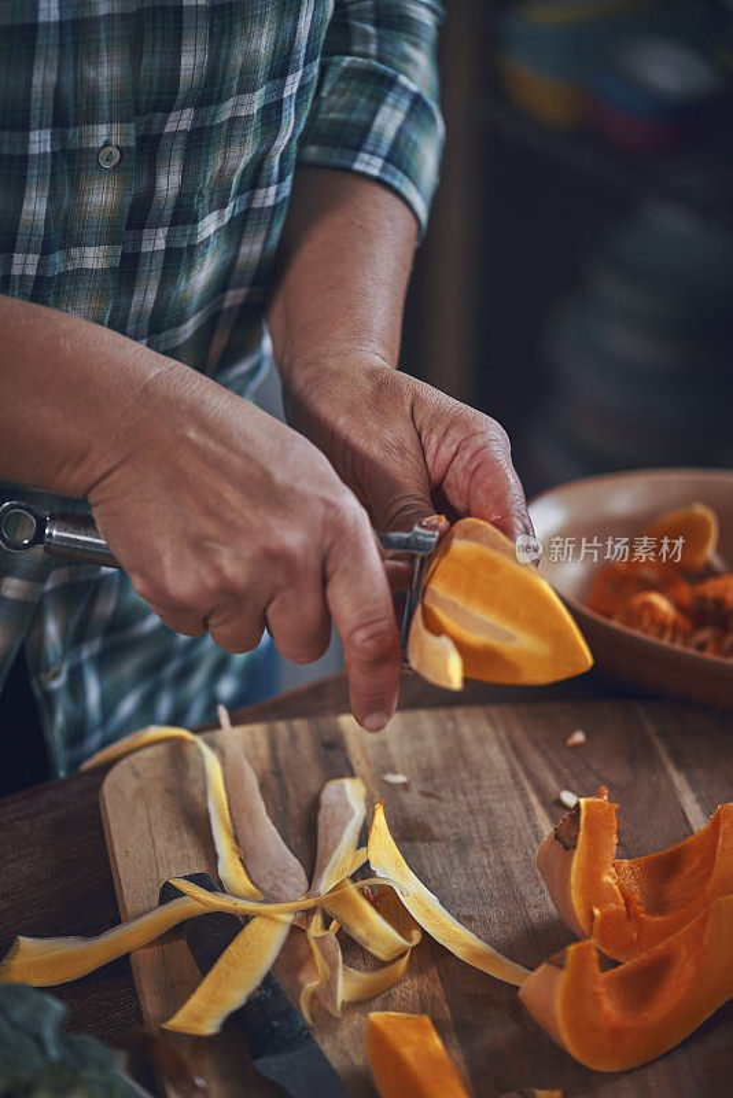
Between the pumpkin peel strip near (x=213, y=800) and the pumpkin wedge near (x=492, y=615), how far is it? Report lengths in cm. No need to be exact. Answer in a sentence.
As the crow flies, the pumpkin wedge near (x=492, y=615) to the pumpkin peel strip near (x=213, y=800) is 19 cm.
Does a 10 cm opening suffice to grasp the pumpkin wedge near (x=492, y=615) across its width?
Yes
